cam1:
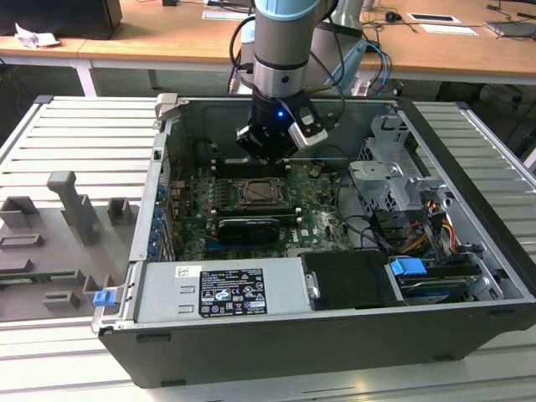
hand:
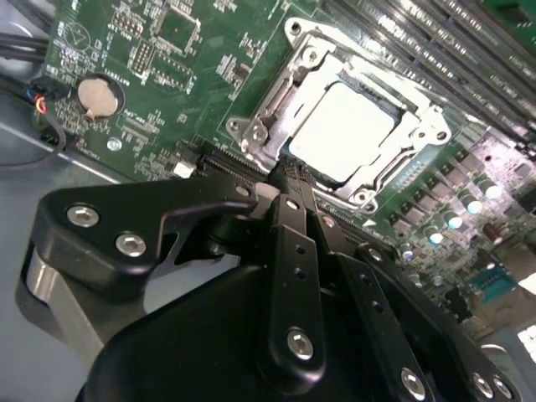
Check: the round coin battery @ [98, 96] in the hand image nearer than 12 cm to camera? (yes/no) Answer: No
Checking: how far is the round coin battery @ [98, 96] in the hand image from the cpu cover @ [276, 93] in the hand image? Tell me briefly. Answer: Best guess: 8.9 cm.
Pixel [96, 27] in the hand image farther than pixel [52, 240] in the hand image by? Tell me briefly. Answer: 8.9 cm.
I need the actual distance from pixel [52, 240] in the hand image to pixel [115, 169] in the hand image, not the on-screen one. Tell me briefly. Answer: Roughly 14.2 cm in a straight line.
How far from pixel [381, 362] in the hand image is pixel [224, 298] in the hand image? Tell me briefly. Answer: Close to 3.5 cm.
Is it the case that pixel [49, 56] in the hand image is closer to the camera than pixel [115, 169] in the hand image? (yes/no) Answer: Yes
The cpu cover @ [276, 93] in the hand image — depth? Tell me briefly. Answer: Close to 16.1 cm.
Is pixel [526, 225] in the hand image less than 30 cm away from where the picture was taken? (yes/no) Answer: Yes
